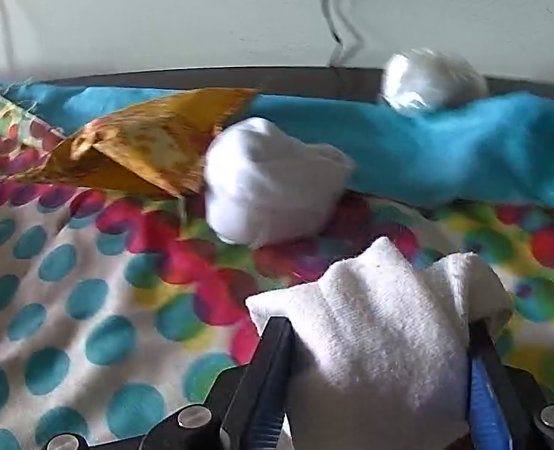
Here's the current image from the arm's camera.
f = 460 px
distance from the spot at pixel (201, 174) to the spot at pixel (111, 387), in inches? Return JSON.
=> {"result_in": 3.9}
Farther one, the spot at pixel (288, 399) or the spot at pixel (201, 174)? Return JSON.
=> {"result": "spot at pixel (201, 174)"}
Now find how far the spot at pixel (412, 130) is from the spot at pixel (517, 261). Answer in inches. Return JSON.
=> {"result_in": 4.4}
